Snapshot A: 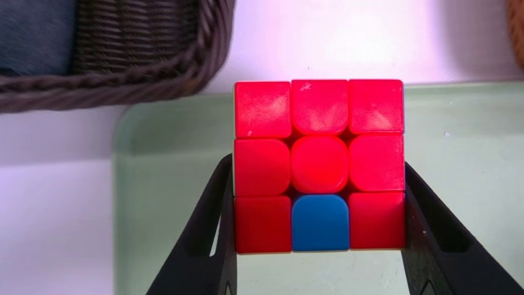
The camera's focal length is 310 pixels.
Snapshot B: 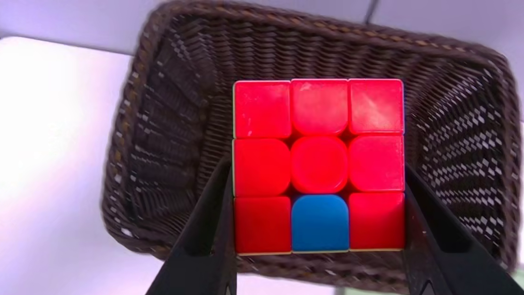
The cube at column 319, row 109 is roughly 0.020 metres across.
